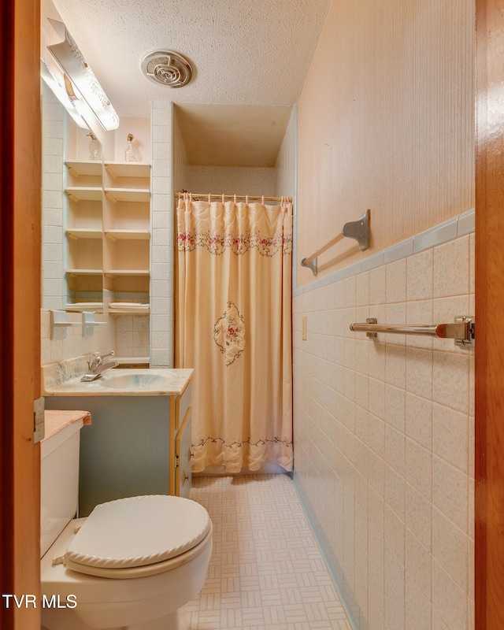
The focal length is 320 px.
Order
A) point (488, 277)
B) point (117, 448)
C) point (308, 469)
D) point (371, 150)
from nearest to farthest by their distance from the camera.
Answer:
point (488, 277), point (371, 150), point (117, 448), point (308, 469)

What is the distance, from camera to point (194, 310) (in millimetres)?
2184

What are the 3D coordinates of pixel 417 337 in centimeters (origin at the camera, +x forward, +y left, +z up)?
(75, -39, -5)

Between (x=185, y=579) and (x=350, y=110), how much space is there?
1615 mm

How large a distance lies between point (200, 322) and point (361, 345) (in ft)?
4.34

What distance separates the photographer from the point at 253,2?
1422 millimetres

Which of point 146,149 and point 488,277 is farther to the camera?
point 146,149

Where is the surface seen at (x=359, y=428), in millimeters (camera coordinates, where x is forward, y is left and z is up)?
(1050, -358, -376)

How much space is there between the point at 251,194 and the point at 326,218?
1.59 metres

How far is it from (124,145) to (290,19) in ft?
4.41

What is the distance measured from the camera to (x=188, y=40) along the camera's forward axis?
5.34 feet

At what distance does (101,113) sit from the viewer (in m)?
1.76

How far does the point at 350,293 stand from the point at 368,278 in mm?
149

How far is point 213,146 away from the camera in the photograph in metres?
2.61

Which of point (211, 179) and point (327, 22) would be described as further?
point (211, 179)

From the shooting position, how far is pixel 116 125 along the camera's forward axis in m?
1.88

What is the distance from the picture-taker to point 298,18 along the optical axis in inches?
58.7

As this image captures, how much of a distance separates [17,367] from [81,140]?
64.1 inches

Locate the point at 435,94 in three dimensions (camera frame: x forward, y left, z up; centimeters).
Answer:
(69, -40, 49)

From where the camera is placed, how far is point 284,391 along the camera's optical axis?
2.19m

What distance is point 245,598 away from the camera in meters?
1.25

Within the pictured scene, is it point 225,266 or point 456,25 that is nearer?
point 456,25

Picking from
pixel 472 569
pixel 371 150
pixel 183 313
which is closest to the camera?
pixel 472 569
